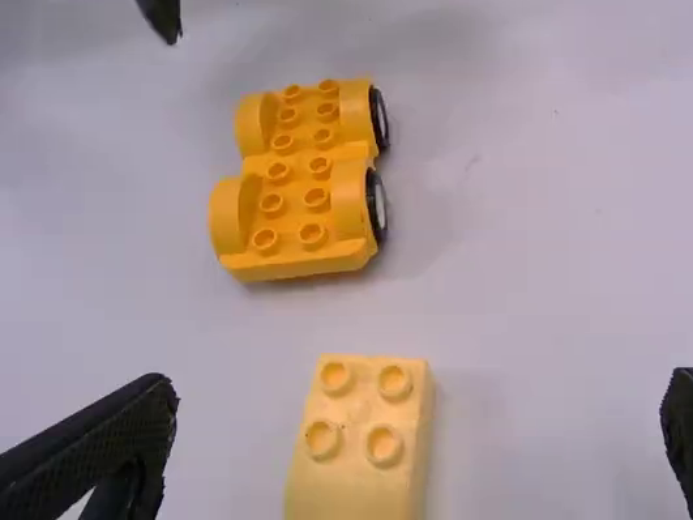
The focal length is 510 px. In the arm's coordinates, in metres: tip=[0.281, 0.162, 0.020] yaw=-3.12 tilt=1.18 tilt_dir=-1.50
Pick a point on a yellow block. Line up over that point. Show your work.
Yellow block: at (381, 409)
Where the gripper would land: (454, 485)
Error right in the picture: about -0.017 m
Error up in the picture: about 0.014 m
Picture right, in the arm's axes = (cos(yaw), sin(yaw)) = (cos(-3.12), sin(-3.12)) = (-1.000, -0.022)
Picture up, in the arm's axes = (-sin(yaw), cos(yaw)) = (0.022, -1.000)
Move = error right * picture right + error up * picture up = -0.017 * (-1.000, -0.022) + 0.014 * (0.022, -1.000) = (0.017, -0.014) m
New position = tip + move = (0.281, 0.162) + (0.017, -0.014) = (0.298, 0.148) m
Length of the move = sqrt(0.017^2 + (-0.014)^2) = 0.022 m
Lined up before moving (within 0.02 m)? 0.022 >= 0.02, so no
